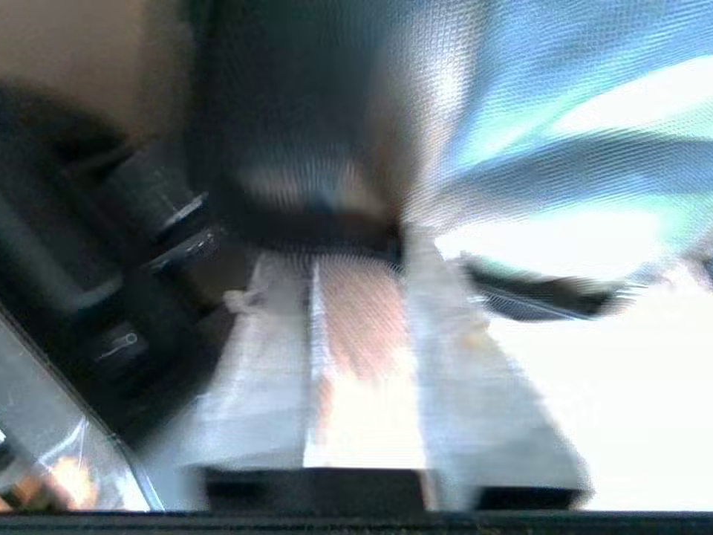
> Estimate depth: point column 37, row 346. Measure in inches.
7.9
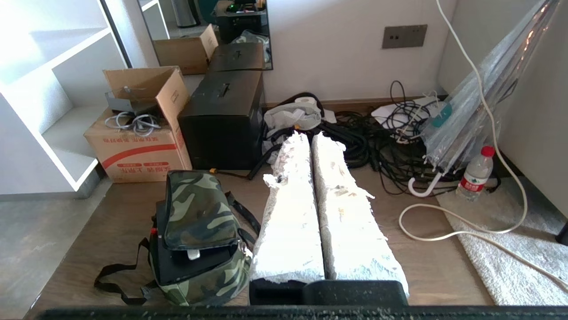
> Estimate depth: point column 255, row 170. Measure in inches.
43.0
